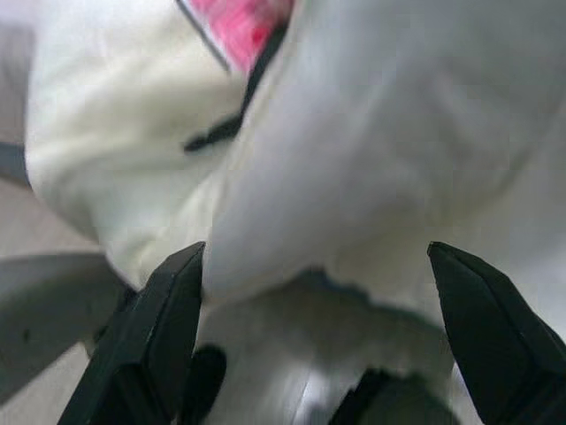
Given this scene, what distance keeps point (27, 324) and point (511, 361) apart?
0.277 m

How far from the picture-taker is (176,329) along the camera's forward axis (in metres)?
0.080

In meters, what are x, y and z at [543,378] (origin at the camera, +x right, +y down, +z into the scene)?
(0.048, 0.032, 0.066)

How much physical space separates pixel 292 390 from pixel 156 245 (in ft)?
1.663

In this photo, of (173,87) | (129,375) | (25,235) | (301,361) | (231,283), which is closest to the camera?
(129,375)

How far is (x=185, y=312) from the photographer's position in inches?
3.38

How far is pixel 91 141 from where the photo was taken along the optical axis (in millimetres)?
191

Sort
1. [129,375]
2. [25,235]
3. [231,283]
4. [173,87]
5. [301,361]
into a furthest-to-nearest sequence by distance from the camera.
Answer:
[25,235] → [301,361] → [173,87] → [231,283] → [129,375]

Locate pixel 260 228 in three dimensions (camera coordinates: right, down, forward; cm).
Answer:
(-0.5, 0.6, 8.7)

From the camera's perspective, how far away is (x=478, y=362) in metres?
0.083

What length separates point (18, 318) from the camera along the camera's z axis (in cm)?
23.0

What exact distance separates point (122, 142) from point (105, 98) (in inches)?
1.19

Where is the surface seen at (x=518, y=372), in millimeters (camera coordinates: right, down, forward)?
(47, 33, 70)

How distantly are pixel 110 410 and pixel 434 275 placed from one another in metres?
0.091

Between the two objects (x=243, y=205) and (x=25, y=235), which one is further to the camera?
(x=25, y=235)

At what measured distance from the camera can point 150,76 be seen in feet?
0.619

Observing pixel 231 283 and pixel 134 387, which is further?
pixel 231 283

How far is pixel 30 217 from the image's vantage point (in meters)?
0.866

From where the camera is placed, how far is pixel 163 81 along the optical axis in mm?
185

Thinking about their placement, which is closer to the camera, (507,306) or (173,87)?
(507,306)

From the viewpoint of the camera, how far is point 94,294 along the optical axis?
31.0 cm
